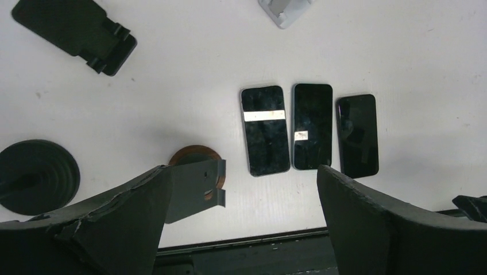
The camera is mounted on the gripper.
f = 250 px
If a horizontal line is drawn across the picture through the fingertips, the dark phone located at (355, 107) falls above it.
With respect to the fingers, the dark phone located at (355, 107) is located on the right.
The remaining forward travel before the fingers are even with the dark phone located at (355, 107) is 241mm.
